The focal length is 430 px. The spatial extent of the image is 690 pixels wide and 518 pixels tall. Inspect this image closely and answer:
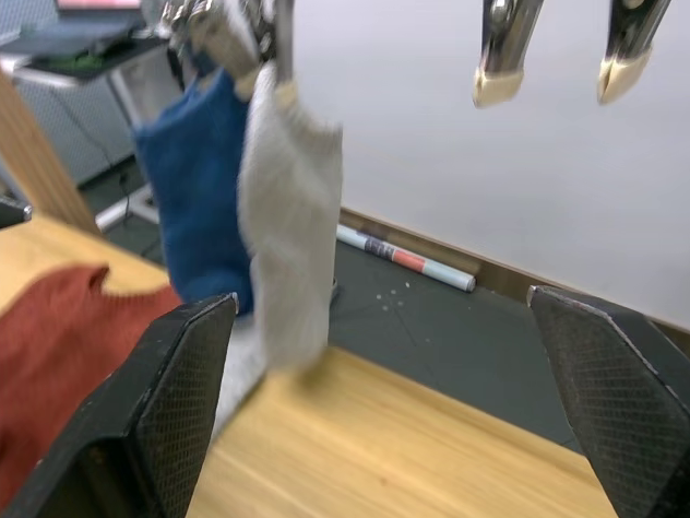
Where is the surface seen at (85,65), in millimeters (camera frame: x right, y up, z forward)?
(-550, 411, 893)

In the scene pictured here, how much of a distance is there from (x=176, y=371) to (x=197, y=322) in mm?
13

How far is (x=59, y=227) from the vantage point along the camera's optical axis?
0.45 meters

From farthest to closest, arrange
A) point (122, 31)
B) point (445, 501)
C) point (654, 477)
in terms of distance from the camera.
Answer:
point (122, 31)
point (445, 501)
point (654, 477)

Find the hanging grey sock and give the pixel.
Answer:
[288,232]

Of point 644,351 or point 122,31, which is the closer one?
point 644,351

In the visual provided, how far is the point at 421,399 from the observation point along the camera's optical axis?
279 millimetres

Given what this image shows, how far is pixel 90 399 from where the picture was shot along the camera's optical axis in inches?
2.46

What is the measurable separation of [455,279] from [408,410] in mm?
958

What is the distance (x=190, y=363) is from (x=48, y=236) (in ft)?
1.51

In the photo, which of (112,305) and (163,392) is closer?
(163,392)

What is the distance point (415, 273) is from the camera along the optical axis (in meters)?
1.24

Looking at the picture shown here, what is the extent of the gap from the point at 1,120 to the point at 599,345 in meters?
0.53

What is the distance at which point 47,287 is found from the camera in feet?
1.23

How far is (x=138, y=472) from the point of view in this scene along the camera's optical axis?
5.9 centimetres

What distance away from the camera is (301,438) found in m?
0.26

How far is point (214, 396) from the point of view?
89 mm

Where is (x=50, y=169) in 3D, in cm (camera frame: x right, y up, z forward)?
(-32.5, 9.8, 46.6)
